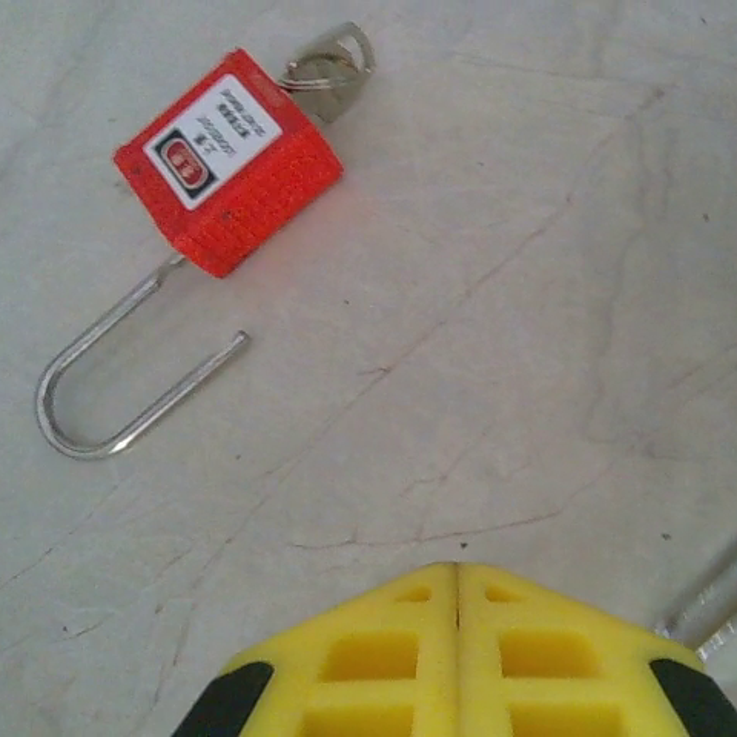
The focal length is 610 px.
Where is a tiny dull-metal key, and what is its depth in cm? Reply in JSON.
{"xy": [335, 63], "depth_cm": 15.7}
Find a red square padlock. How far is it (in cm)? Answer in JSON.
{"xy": [229, 161], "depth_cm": 14.6}
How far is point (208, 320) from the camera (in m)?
0.159
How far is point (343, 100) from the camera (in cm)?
16.6
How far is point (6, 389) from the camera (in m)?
0.167
